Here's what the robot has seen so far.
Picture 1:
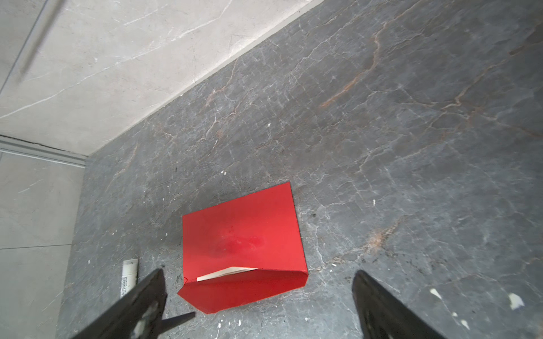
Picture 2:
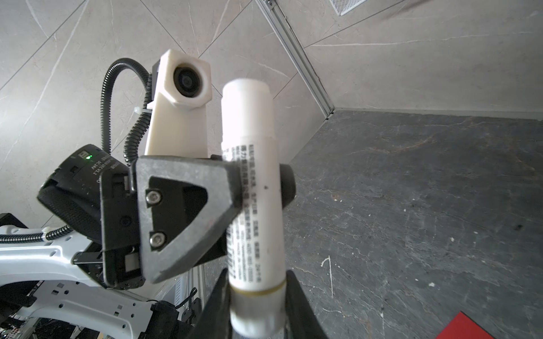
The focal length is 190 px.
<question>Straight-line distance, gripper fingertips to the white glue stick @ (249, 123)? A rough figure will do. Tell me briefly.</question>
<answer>Estimated at 70 mm.</answer>
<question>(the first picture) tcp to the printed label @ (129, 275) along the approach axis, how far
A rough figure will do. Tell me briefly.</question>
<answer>189 mm or so.</answer>
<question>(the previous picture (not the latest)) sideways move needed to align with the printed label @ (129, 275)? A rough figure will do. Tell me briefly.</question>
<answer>Roughly 255 mm to the left for the printed label @ (129, 275).</answer>
